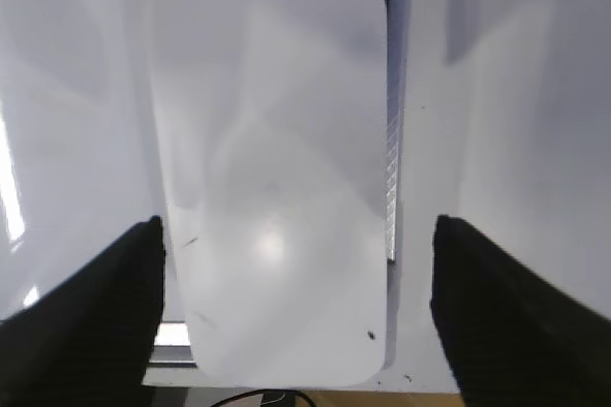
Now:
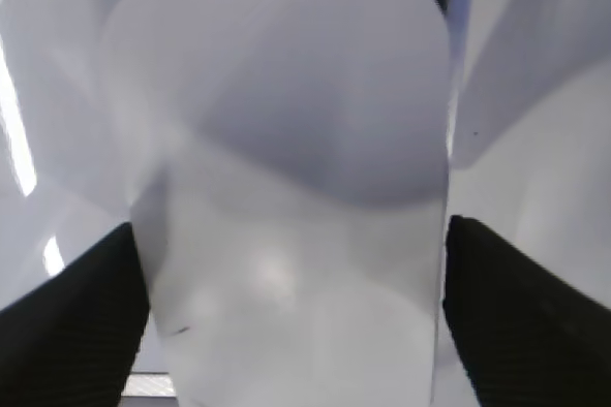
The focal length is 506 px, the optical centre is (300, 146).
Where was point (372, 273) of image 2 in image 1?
[337, 190]
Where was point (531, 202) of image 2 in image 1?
[468, 170]
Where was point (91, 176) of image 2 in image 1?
[119, 137]
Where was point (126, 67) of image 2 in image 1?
[163, 30]
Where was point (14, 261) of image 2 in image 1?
[48, 213]
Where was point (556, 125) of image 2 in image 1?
[482, 104]
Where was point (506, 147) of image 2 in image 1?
[445, 121]
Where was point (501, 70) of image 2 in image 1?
[438, 59]
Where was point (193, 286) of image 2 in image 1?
[202, 202]
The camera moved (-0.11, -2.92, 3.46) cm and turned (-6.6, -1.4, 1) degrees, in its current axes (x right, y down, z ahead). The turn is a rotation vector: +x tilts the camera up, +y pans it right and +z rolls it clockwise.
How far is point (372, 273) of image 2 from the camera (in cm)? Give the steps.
In image 1: (337, 190)
Lens distortion: small
Without the rotation = (337, 190) rotated by (6.6, 1.4, -1) degrees = (350, 131)
Parallax in y = 131 − 273 = -142 px
Pixels from centre = 131 − 146 = -15 px
Depth = (focal length × move down − pixels from centre × move ahead) / parallax = (506 × (-2.92) − (-15) × 3.46) / (-142) = (-1477.52 − (-51.9)) / (-142) = -1425.62 / (-142) = 10.0 cm
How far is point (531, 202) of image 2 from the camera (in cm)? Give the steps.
In image 1: (468, 170)
Lens distortion: small
Without the rotation = (468, 170) rotated by (6.6, 1.4, -1) degrees = (482, 109)
Parallax in y = 109 − 202 = -93 px
Pixels from centre = 109 − 146 = -37 px
Depth = (focal length × move down − pixels from centre × move ahead) / parallax = (506 × (-2.92) − (-37) × 3.46) / (-93) = (-1477.52 − (-128.02)) / (-93) = -1349.5 / (-93) = 14.5 cm
